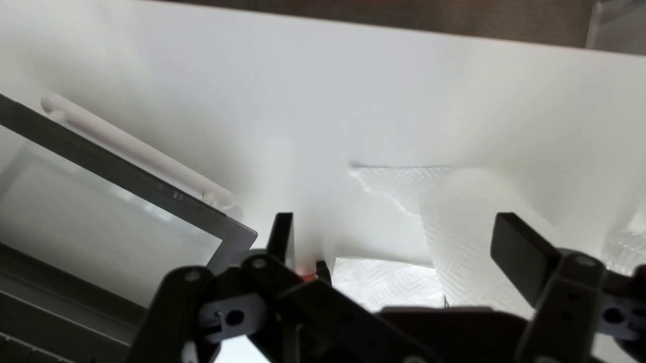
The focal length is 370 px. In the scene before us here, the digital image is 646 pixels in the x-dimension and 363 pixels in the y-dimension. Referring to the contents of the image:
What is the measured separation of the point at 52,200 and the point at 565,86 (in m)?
0.582

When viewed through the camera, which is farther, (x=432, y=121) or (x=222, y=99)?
(x=432, y=121)

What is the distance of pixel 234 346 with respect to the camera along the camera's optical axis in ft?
1.516

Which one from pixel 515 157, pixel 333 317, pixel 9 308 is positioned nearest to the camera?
pixel 333 317

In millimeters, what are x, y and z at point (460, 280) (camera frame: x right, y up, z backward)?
(136, -98, -374)

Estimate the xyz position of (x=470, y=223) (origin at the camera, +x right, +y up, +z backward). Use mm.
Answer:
(154, -42, -394)

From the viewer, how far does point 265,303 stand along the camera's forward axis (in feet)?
0.348

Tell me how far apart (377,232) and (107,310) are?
0.310 meters

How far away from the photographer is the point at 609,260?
1.615 ft

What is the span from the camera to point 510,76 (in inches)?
16.58

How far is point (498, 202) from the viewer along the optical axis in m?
0.412

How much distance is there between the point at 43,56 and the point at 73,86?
3.7 cm

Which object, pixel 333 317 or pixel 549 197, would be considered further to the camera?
pixel 549 197

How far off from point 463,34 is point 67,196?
1110 mm

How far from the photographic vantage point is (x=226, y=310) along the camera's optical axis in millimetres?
111

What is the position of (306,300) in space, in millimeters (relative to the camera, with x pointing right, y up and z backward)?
(-5, -29, -90)

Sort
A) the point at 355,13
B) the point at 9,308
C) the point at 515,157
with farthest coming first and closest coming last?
the point at 355,13, the point at 515,157, the point at 9,308

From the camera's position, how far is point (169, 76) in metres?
0.378

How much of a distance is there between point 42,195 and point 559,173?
0.589 meters

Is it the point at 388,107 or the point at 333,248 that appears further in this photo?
the point at 333,248

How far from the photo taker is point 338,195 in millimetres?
430

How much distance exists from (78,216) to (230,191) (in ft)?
0.530

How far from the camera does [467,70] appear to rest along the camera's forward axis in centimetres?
41.4
